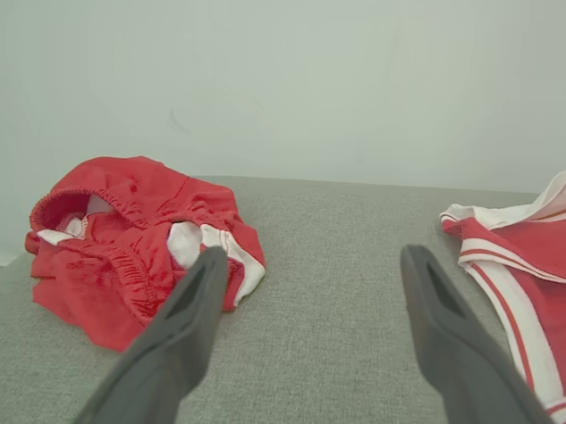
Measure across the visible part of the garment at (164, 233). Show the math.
Physical size: about 15.5 cm
Opposite edges: (39, 280), (236, 206)
Size in the image = sqrt((236 - 39)^2 + (280 - 206)^2) = 210 px
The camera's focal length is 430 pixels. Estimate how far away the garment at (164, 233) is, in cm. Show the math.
Depth = focal length * physical size / size in the image = 430 * 15.5 / 210 = 31.7 cm
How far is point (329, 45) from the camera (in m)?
0.579
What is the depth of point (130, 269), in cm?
27.4
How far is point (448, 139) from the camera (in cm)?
61.8
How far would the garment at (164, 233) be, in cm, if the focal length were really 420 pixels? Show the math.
Depth = focal length * physical size / size in the image = 420 * 15.5 / 210 = 31.0 cm
